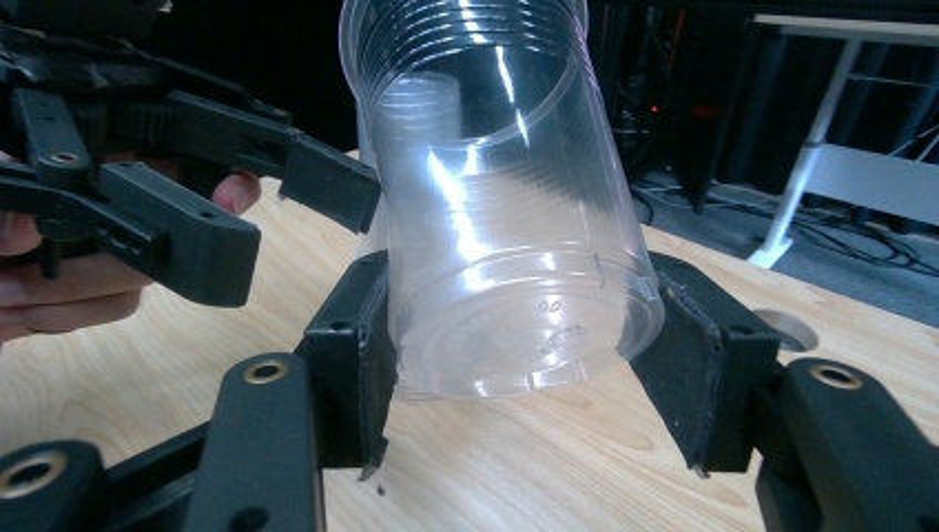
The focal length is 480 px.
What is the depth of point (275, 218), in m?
0.506
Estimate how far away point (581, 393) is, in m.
0.308
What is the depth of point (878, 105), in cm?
154.2
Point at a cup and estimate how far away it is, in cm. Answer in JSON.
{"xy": [523, 298], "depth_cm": 7.3}
